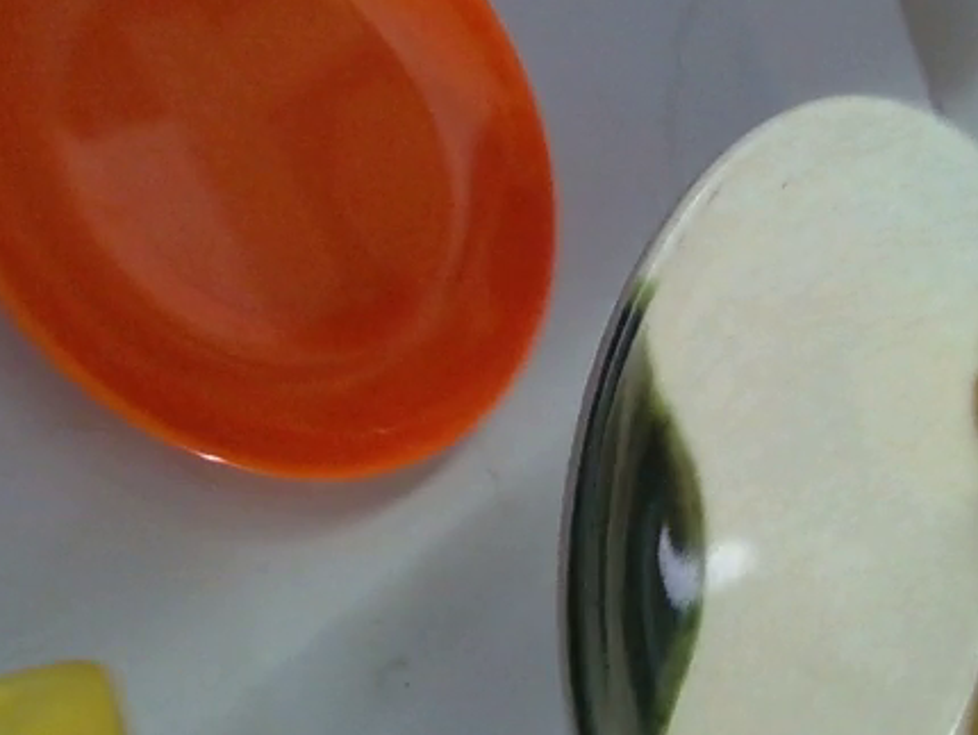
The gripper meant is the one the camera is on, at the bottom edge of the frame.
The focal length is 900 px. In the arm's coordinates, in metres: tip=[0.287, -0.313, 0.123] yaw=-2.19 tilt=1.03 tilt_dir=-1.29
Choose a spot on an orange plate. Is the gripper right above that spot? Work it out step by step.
Orange plate: pixel (235, 146)
Going straight down, the gripper lands at: (133, 678)
Error right in the image ~ 0.006 m
Error up in the image ~ 0.110 m
Image right, in the arm's axes = (cos(yaw), sin(yaw)) = (cos(-2.19), sin(-2.19)) = (-0.580, -0.814)
Image up, in the arm's axes = (-sin(yaw), cos(yaw)) = (0.814, -0.580)
Move = error right * image right + error up * image up = 0.006 * (-0.580, -0.814) + 0.110 * (0.814, -0.580) = (0.086, -0.069) m
New position = tip + move = (0.287, -0.313) + (0.086, -0.069) = (0.373, -0.382) m
Distance to move = sqrt(0.086**2 + (-0.069)**2) = 0.110 m
Lined up (within 0.02 m)? 0.110 >= 0.02, so no
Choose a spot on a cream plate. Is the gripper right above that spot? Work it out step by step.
Cream plate: pixel (824, 513)
Going straight down, the gripper lands at: (133, 678)
Error right in the image ~ 0.082 m
Error up in the image ~ 0.028 m
Image right, in the arm's axes = (cos(yaw), sin(yaw)) = (cos(-2.19), sin(-2.19)) = (-0.580, -0.814)
Image up, in the arm's axes = (-sin(yaw), cos(yaw)) = (0.814, -0.580)
Move = error right * image right + error up * image up = 0.082 * (-0.580, -0.814) + 0.028 * (0.814, -0.580) = (-0.025, -0.083) m
New position = tip + move = (0.287, -0.313) + (-0.025, -0.083) = (0.262, -0.396) m
Distance to move = sqrt((-0.025)**2 + (-0.083)**2) = 0.087 m
Lined up (within 0.02 m)? 0.087 >= 0.02, so no
